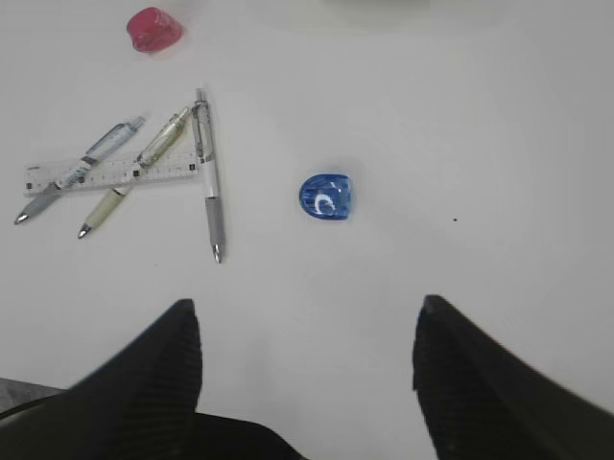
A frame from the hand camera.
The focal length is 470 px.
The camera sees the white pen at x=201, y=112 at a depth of 40.0 centimetres.
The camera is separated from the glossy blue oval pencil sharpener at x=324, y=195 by 37.1 centimetres.
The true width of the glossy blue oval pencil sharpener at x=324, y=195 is 4.0 centimetres.
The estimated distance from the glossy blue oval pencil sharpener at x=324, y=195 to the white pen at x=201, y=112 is 12.9 centimetres.
